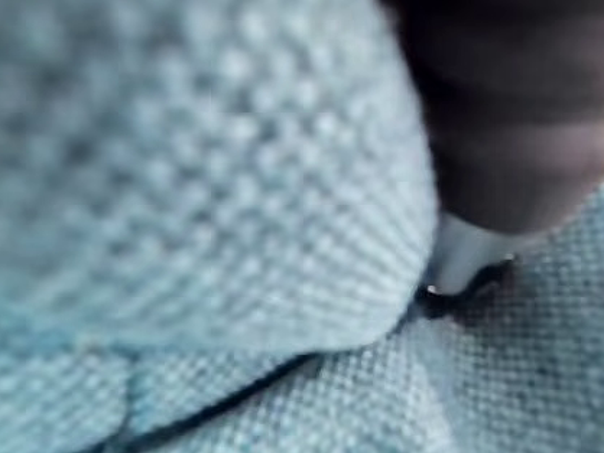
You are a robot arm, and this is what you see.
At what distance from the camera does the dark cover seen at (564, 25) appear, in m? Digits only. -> 0.047
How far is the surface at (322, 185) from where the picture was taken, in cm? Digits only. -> 6.4
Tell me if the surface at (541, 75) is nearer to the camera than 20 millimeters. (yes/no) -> No
